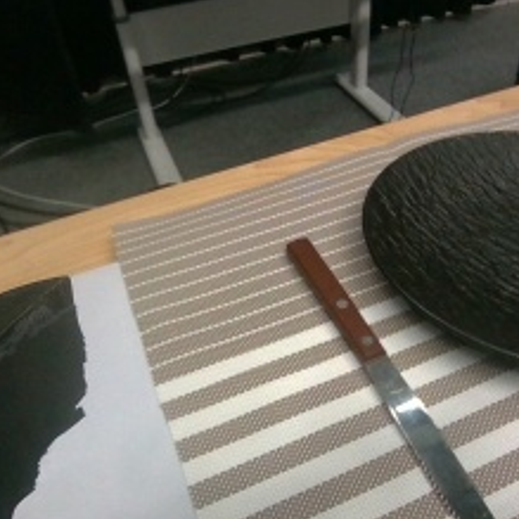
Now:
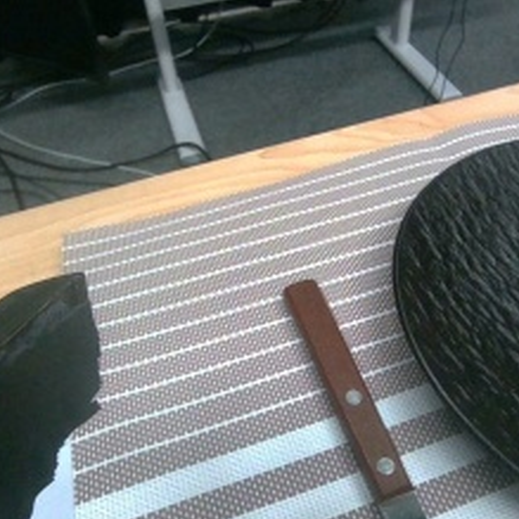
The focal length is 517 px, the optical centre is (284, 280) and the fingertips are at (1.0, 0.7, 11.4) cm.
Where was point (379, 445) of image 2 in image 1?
[360, 329]
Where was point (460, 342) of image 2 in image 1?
[412, 265]
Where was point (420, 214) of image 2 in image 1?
[379, 189]
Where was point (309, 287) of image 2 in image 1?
[304, 243]
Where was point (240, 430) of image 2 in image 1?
[264, 334]
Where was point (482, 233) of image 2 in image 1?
[424, 200]
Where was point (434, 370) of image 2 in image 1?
[399, 284]
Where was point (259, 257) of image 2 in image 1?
[264, 229]
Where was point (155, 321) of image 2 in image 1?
[192, 274]
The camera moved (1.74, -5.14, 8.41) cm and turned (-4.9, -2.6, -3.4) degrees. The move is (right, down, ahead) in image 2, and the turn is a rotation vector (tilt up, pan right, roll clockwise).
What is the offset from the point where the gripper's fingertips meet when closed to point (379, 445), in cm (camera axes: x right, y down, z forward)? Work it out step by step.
Match in image 1: (360, 329)
Lens distortion: small
Without the rotation = (360, 329) rotated by (4.9, 2.6, 3.4) degrees = (382, 290)
Disparity in y = 290 - 445 = -155 px
Pixels from centre = 290 - 280 = 10 px
Depth = (focal length * move down - pixels from centre * move ahead) / disparity = (517 * (-5.14) - 10 * 8.41) / (-155) = (-2657.38 - 84.1) / (-155) = -2741.48 / (-155) = 17.7 cm
Right of the camera = (x - centre x) * depth / focal length = (379 - 284) * 17.7 / 517 = 3.3 cm
Down from the camera = (y - centre y) * depth / focal length = (445 - 280) * 17.7 / 517 = 5.6 cm
From the fingertips = (right, down, depth) - fingertips = (3.3, 5.6, 17.7) - (1.0, 0.7, 11.4) = (2.3, 4.9, 6.3) cm
Between the fingers? no
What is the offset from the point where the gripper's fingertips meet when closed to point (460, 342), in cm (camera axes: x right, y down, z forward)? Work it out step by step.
Match in image 1: (412, 265)
Lens distortion: small
Without the rotation = (412, 265) rotated by (4.9, 2.6, 3.4) degrees = (440, 229)
Disparity in y = 229 - 342 = -113 px
Pixels from centre = 229 - 280 = -51 px
Depth = (focal length * move down - pixels from centre * move ahead) / disparity = (517 * (-5.14) - (-51) * 8.41) / (-113) = (-2657.38 - (-428.91)) / (-113) = -2228.47 / (-113) = 19.7 cm
Right of the camera = (x - centre x) * depth / focal length = (460 - 284) * 19.7 / 517 = 6.7 cm
Down from the camera = (y - centre y) * depth / focal length = (342 - 280) * 19.7 / 517 = 2.4 cm
From the fingertips = (right, down, depth) - fingertips = (6.7, 2.4, 19.7) - (1.0, 0.7, 11.4) = (5.7, 1.7, 8.3) cm
Between the fingers? no
